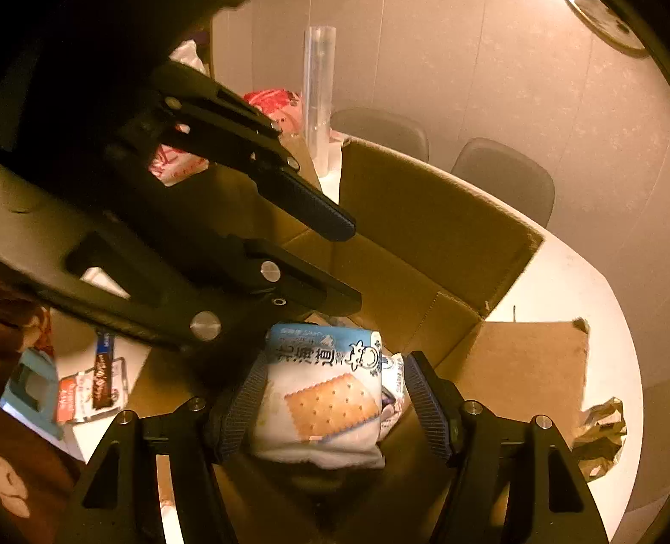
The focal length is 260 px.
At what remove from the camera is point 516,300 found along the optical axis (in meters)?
0.313

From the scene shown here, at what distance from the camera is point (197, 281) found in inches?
2.52

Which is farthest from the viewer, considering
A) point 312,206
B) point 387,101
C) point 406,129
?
point 387,101

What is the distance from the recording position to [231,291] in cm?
6.9

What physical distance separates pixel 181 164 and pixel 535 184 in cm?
103.3

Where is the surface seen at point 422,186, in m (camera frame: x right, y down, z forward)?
(0.049, -0.048, 0.136)

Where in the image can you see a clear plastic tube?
(318, 91)

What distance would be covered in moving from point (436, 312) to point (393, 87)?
41.83 inches

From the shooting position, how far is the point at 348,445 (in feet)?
0.349

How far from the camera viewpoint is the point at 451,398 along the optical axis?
7.8 cm

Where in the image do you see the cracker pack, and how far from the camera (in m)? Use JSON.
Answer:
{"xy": [324, 398], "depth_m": 0.122}

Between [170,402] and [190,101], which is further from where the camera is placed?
[170,402]

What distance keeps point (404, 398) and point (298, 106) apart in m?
0.668

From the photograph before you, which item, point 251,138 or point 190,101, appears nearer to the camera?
point 190,101

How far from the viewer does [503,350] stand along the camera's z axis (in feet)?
0.371

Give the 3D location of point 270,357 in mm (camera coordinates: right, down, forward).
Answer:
(-36, 48, 140)

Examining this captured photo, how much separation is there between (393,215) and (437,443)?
0.434 feet

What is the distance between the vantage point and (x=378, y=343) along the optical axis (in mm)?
147

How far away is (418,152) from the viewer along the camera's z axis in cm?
77.0
